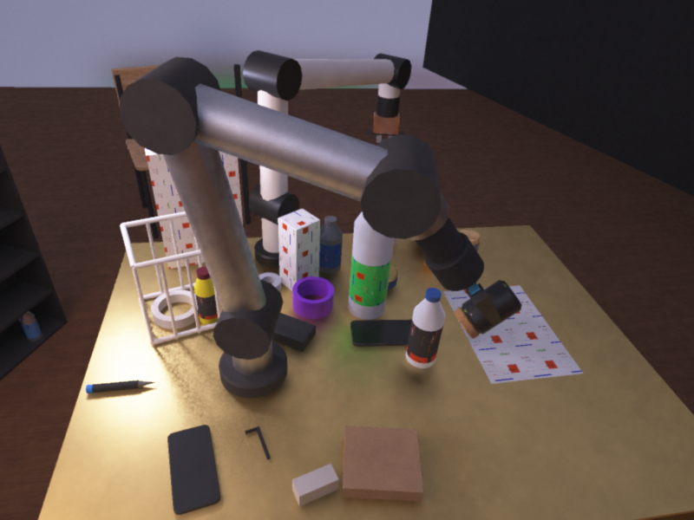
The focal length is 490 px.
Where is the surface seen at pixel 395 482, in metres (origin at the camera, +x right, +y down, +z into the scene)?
(0.078, 0.359, 0.798)

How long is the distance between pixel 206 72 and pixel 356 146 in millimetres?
247

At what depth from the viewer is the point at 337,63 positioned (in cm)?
120.0

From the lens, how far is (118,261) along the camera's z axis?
2.68 meters

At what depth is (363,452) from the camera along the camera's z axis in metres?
0.84

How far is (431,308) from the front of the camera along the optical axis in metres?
0.96

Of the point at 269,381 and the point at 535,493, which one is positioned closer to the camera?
the point at 535,493

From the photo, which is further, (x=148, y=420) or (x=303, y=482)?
(x=148, y=420)

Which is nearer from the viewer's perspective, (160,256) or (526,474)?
(526,474)

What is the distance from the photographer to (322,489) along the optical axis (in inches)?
31.03

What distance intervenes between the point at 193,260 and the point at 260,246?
6.81 inches

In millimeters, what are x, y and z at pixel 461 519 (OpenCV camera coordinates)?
(182, 412, 784)

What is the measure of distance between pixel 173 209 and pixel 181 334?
30.4 cm

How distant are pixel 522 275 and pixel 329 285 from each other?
53.5 cm

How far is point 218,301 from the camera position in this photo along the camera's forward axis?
105.6 cm

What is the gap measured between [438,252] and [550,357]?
20.89 inches

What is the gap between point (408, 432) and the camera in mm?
874

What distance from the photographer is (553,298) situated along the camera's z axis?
4.094 ft

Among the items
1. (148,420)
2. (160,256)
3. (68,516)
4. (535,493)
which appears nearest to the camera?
(68,516)

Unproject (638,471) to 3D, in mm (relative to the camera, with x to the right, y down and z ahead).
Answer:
(513, 372, 871)

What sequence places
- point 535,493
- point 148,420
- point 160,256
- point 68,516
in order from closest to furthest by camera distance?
point 68,516, point 535,493, point 148,420, point 160,256

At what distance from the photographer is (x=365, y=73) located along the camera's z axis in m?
1.30

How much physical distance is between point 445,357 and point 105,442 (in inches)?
26.48
